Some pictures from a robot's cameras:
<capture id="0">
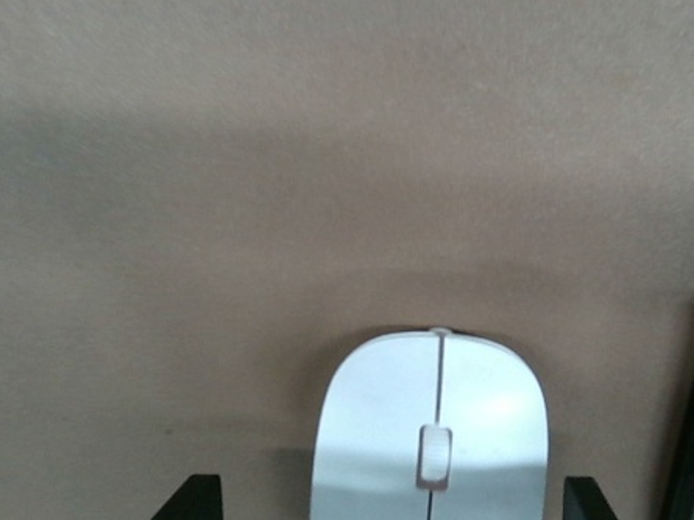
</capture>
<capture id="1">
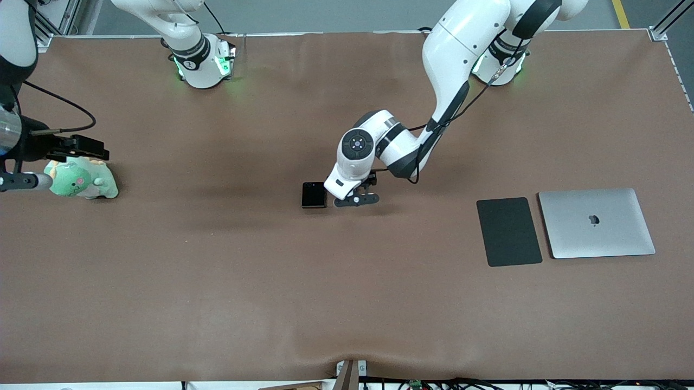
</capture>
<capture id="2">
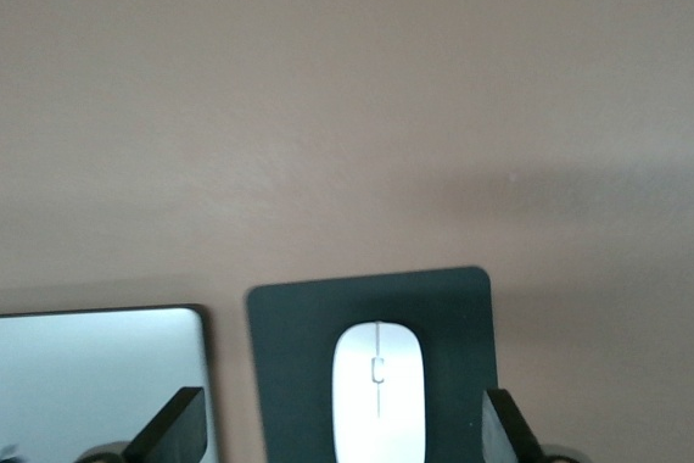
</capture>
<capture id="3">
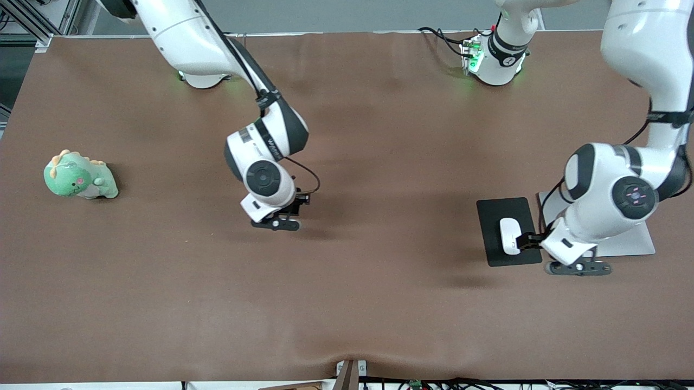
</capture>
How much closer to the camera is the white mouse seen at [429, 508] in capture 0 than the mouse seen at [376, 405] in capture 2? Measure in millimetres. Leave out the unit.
162
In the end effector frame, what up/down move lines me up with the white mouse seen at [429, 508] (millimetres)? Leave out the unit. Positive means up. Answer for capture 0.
13
